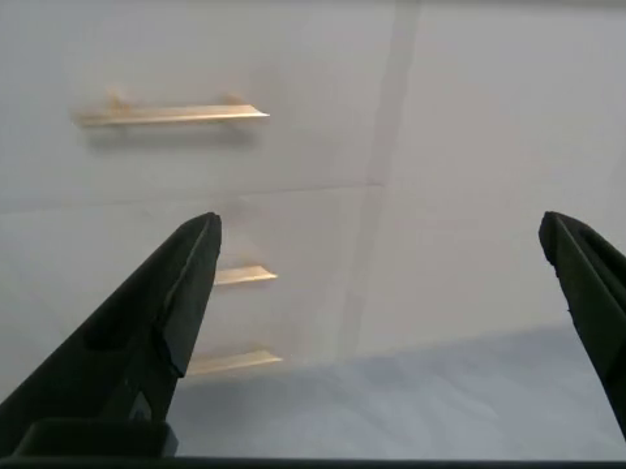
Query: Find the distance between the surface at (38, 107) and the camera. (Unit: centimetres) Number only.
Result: 38.2
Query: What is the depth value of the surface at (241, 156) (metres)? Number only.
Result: 0.459
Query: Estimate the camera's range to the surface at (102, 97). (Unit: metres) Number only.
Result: 0.385
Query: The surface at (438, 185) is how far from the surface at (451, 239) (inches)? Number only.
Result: 5.0
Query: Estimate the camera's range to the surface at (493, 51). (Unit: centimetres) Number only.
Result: 41.1
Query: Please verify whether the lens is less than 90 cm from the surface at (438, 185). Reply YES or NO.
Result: YES
